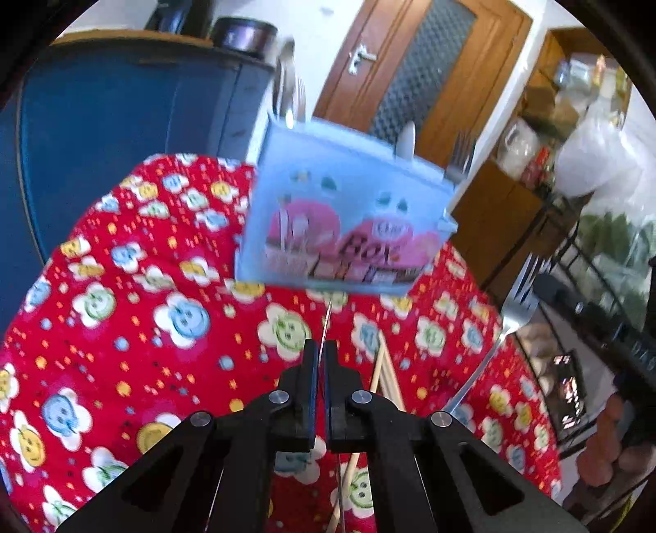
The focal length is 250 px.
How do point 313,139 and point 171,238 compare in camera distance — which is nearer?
point 313,139

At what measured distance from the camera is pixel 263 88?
3.300 ft

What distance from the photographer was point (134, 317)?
13.7 centimetres

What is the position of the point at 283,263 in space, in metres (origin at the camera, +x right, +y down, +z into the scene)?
(-0.031, -0.013, 0.196)

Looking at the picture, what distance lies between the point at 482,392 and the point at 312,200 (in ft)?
0.794

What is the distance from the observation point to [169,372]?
0.429 feet

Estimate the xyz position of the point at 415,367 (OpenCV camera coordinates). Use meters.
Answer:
(0.082, 0.077, 0.207)

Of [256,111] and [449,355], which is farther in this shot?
[256,111]

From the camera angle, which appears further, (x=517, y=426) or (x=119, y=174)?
(x=119, y=174)

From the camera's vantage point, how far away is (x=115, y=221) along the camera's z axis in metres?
0.197

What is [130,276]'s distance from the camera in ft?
0.543

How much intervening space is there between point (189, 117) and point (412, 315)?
832 millimetres

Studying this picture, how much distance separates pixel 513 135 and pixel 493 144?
0.180m

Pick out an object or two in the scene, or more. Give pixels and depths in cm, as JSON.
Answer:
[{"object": "blue utensil box", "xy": [345, 209], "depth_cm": 16.9}, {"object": "fork", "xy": [518, 301], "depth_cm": 13.5}, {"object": "thin metal utensil", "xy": [326, 324], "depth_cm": 19.4}, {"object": "desk", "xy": [123, 320], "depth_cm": 13.2}]

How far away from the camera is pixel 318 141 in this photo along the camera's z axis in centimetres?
13.4

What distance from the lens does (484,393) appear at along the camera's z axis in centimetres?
20.3

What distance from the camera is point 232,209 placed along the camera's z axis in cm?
29.0

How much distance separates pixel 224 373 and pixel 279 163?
0.449ft
